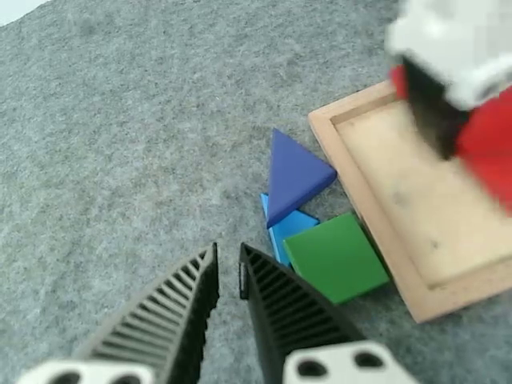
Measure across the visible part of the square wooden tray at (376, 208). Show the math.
Actual size ≈ 12.6 cm
Edge pixels: (366, 88), (480, 300)
Size in pixels = √((480 - 366)² + (300 - 88)²) = 241 px
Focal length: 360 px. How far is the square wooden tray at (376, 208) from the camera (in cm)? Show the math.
Depth = focal length × actual size / size in pixels = 360 × 12.6 / 241 = 18.8 cm
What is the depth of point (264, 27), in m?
0.269
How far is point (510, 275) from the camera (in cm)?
15.0
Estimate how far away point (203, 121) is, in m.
0.238
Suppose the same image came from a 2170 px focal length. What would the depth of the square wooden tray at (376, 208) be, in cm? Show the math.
Depth = focal length × actual size / size in pixels = 2170 × 12.6 / 241 = 113.5 cm
